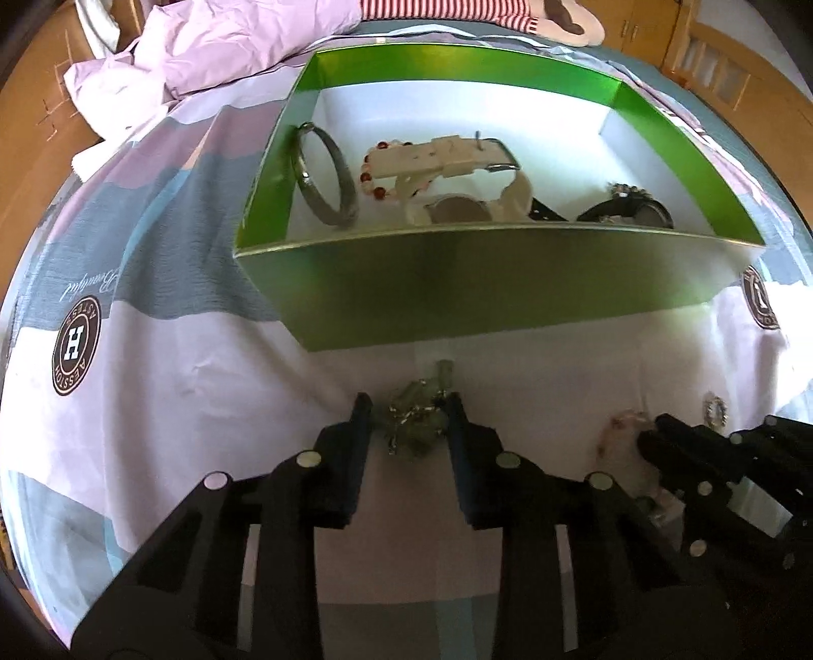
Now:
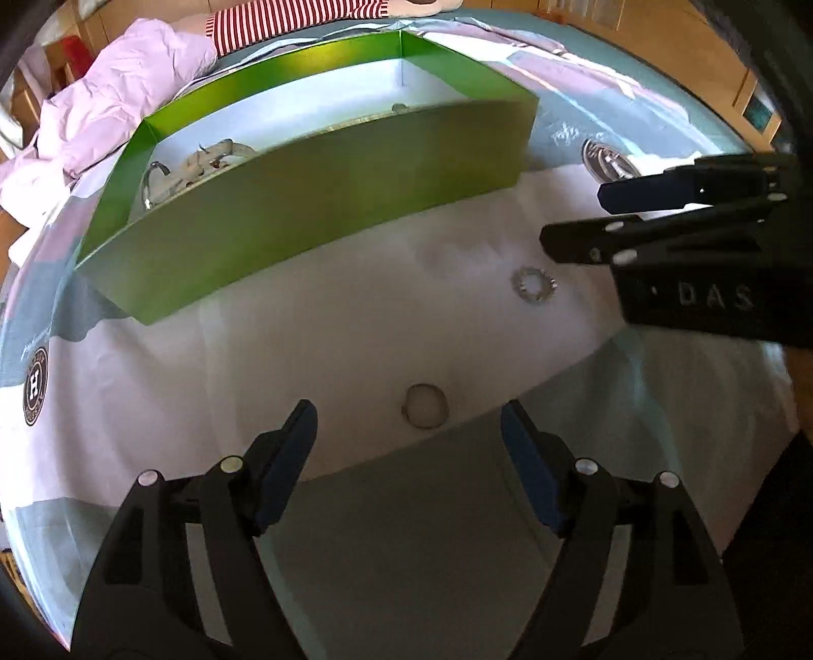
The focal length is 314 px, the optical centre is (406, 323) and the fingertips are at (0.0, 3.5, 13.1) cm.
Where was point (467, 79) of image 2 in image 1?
[694, 176]
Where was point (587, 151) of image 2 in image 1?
[744, 273]
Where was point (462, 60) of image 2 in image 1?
[692, 150]
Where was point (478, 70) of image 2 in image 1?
[708, 173]
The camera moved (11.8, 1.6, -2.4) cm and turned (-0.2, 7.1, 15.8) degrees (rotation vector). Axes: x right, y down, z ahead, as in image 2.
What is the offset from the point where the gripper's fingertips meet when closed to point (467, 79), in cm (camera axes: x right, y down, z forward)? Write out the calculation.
In image 1: (694, 176)
Lens distortion: too large to triangulate
Depth by eye ≈ 17.6 cm
Right of the camera ≈ 4.4 cm
Down from the camera ≈ -18.0 cm
From the fingertips = (right, down, depth) − fingertips = (4.4, -18.0, 17.6) − (0.0, 3.5, 13.1) = (4.4, -21.5, 4.5) cm
Between the fingers? no
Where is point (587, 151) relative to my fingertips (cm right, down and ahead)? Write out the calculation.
In image 1: (744, 273)
Lens distortion: too large to triangulate
Depth by eye ≈ 22.0 cm
Right of the camera ≈ 16.6 cm
Down from the camera ≈ -15.8 cm
From the fingertips = (right, down, depth) − fingertips = (16.6, -15.8, 22.0) − (0.0, 3.5, 13.1) = (16.6, -19.3, 8.9) cm
Between the fingers? no
